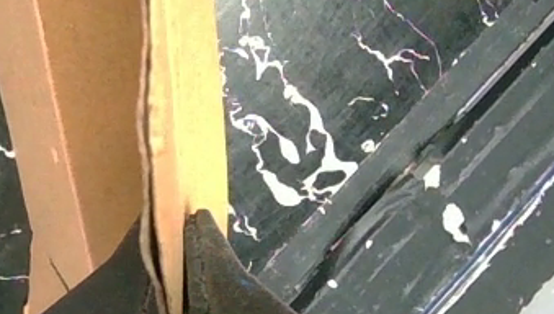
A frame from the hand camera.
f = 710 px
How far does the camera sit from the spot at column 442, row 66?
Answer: 13.7 in.
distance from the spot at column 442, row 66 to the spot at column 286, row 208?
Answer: 4.0 in.
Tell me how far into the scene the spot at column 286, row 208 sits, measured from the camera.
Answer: 13.0 in.
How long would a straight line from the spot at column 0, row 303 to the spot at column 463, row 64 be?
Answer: 9.5 in.
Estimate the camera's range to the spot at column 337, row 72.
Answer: 12.6 in.
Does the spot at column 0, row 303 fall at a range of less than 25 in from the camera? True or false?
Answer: True.
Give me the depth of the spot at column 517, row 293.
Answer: 16.7 in.
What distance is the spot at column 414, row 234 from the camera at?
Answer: 14.8 in.
